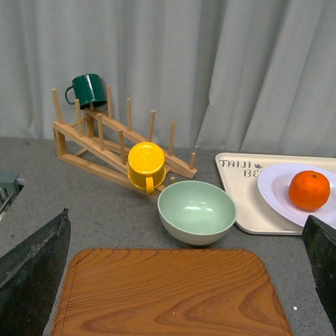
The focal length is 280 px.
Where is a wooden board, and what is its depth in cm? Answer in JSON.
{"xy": [173, 295], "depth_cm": 38.9}
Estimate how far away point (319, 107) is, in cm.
69.6
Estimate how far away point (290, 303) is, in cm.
39.6
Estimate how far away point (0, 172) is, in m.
0.61
